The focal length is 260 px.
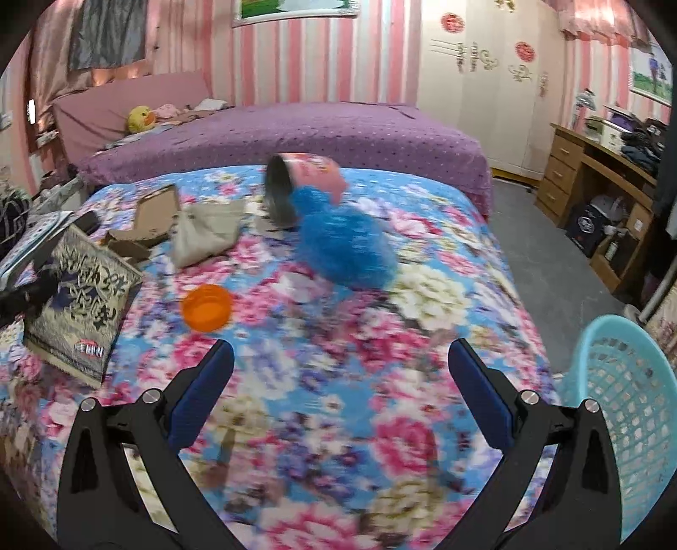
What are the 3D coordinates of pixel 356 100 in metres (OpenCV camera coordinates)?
(0.196, -1.785, 2.359)

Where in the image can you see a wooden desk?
(601, 178)

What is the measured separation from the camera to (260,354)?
156 millimetres

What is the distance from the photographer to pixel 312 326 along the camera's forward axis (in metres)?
0.175

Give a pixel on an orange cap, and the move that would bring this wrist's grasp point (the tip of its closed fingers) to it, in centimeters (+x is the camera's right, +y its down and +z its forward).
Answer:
(206, 307), offset (-9.9, -0.8, 4.7)

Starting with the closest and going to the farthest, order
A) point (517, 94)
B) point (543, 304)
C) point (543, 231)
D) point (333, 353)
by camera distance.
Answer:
point (333, 353) → point (543, 304) → point (543, 231) → point (517, 94)

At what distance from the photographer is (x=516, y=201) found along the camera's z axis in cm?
170.8

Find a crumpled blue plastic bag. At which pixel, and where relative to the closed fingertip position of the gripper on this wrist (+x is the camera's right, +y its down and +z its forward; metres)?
(343, 246), offset (0.002, -0.052, 0.045)

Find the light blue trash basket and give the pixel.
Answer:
(626,406)

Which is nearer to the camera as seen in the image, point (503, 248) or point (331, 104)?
point (503, 248)

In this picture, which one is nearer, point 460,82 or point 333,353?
point 333,353

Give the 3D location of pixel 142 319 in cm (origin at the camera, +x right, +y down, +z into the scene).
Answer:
(-16.0, 4.1, 16.7)

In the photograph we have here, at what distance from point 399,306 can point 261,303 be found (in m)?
0.101

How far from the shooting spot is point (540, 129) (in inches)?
67.14

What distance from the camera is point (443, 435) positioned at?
112 mm

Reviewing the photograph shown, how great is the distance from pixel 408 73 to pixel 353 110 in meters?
1.460

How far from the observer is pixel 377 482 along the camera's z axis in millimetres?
95

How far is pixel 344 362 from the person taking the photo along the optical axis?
154 millimetres

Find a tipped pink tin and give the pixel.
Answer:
(305,182)

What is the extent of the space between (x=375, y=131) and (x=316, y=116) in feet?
1.413

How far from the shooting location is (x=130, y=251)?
0.214 metres

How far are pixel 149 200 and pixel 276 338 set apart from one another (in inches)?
13.41
